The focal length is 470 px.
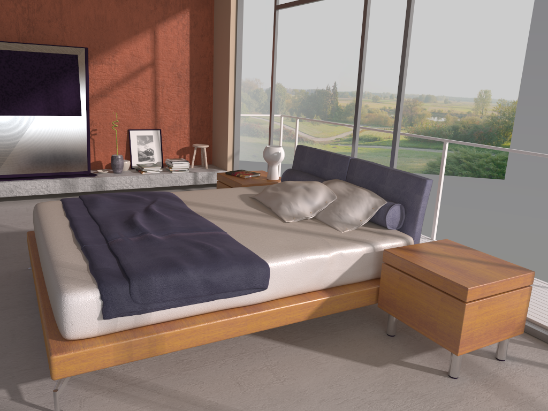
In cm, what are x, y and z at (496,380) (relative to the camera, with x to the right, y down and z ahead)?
(122, 96, 260)

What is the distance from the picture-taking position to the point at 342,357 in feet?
9.05

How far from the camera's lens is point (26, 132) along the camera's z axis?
5629 mm

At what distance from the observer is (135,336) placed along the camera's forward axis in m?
2.29

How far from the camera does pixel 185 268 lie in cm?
239

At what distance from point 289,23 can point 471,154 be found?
34.7 ft

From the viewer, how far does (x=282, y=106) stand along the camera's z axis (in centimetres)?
2334

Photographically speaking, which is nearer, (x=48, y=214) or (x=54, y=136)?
(x=48, y=214)

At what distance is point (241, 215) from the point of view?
351 centimetres

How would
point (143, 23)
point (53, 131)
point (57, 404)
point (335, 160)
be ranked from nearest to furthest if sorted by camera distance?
point (57, 404)
point (335, 160)
point (53, 131)
point (143, 23)

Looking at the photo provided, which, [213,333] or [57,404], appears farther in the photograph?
[213,333]

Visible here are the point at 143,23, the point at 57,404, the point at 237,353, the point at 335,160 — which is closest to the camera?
the point at 57,404

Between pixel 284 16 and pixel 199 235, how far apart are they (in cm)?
2144

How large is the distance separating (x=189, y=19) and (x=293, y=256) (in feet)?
16.7

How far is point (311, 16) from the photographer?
22.1m

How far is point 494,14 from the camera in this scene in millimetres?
20771

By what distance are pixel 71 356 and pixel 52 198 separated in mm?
4328

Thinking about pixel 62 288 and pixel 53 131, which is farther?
pixel 53 131

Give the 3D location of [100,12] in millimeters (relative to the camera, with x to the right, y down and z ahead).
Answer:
(-2233, -2495, 6121)

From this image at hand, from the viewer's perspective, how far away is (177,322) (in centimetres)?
244

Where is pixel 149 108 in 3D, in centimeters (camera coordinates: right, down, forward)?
(-177, -137, 671)

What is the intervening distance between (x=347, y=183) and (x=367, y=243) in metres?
0.79

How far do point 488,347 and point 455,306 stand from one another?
697 mm
